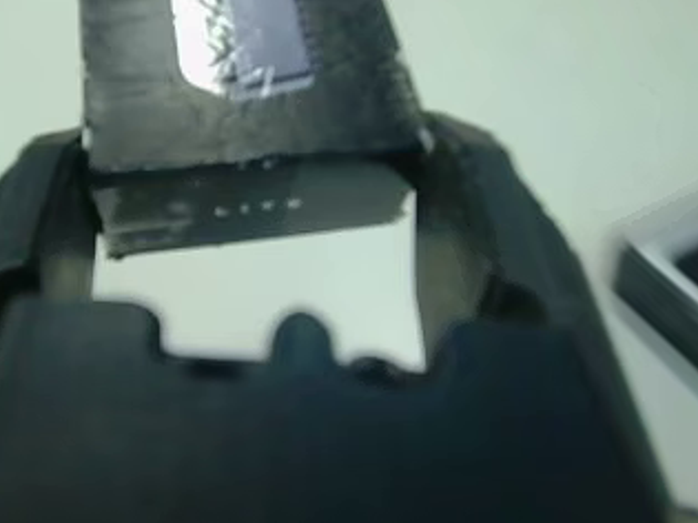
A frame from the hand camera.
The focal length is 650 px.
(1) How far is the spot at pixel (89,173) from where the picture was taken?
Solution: Roughly 3.6in.
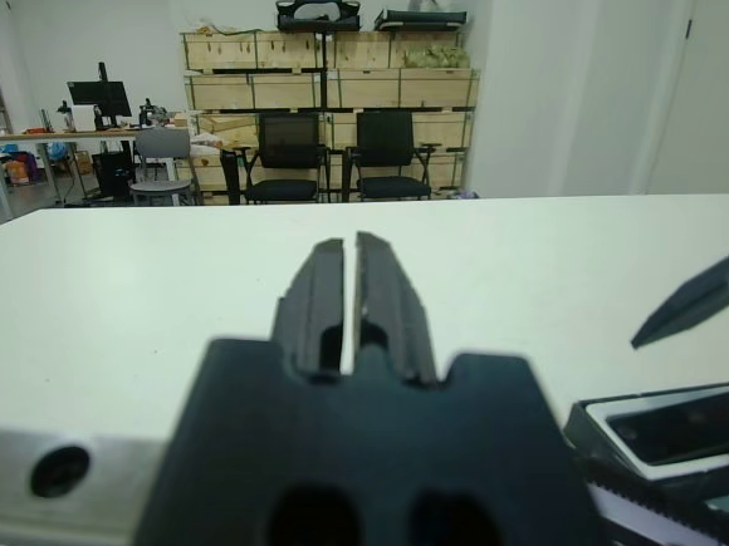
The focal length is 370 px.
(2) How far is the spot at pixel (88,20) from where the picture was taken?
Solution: Roughly 128.3in.
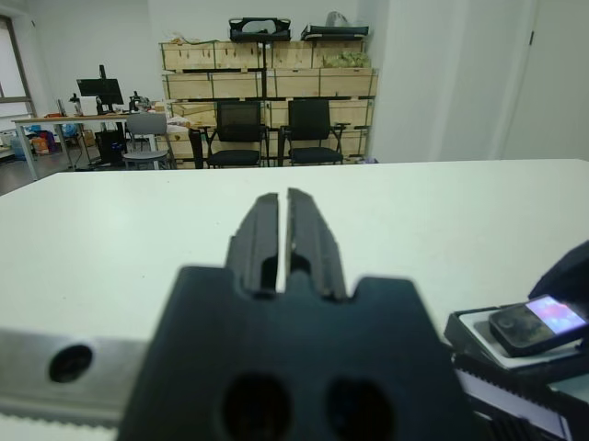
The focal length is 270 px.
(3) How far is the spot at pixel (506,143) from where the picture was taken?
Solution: Roughly 96.7in.
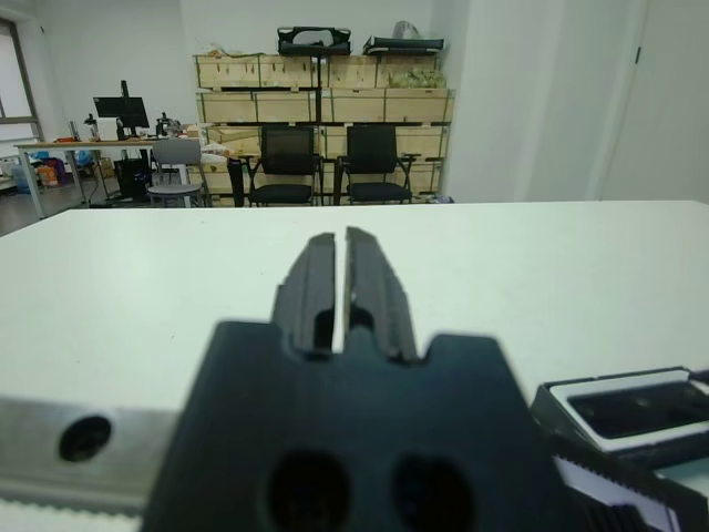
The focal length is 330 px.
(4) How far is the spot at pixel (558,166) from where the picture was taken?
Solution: Roughly 103.2in.
